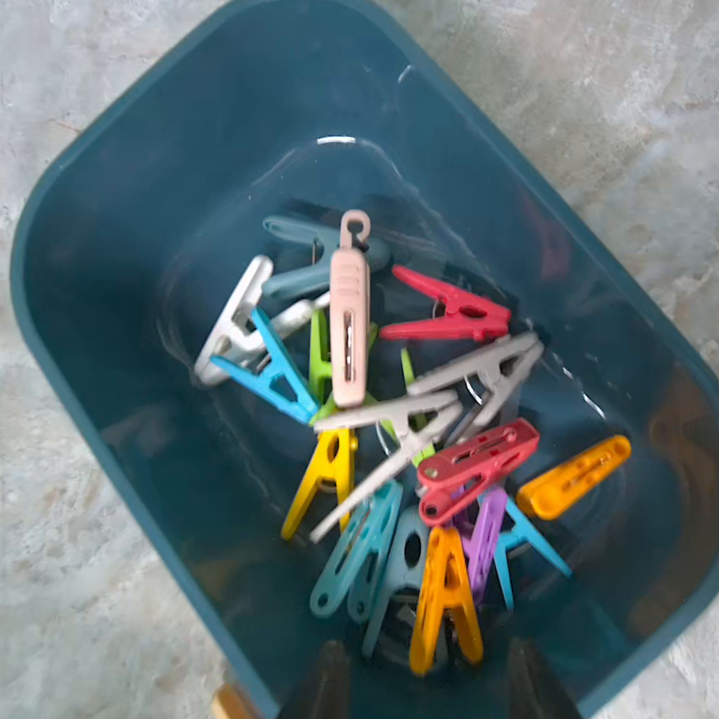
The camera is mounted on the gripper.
> If you guide a person sharing the camera's view toward the red clothespin located at (468, 467) by clock directions, with 12 straight ahead, is it closer to 9 o'clock or 3 o'clock?
3 o'clock
> If you cropped rows off the bottom of the photo one at a time, which of the red clothespin located at (468, 467) or the orange clothespin located at (444, 591) would disappear first?
the orange clothespin
> If the image were rotated by two quarter turns, would the red clothespin located at (468, 467) sit on the right or left?
left
> Which of the red clothespin located at (468, 467) or the orange clothespin located at (444, 591) survives longer if the picture is cropped downward from its top?
the orange clothespin
